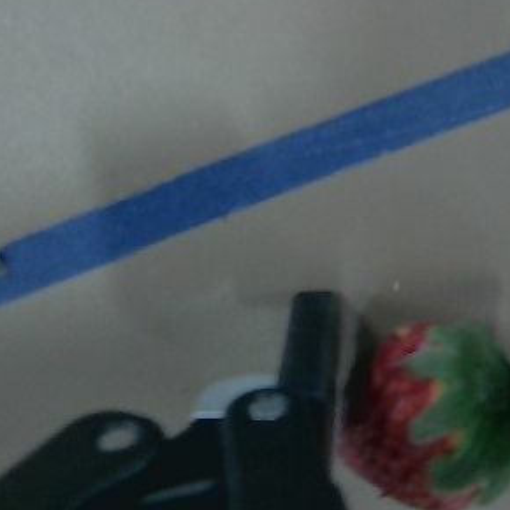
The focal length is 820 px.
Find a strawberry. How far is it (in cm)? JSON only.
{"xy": [435, 422], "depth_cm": 13.6}
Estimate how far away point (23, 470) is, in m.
0.100
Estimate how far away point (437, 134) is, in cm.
14.6
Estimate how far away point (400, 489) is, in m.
0.138
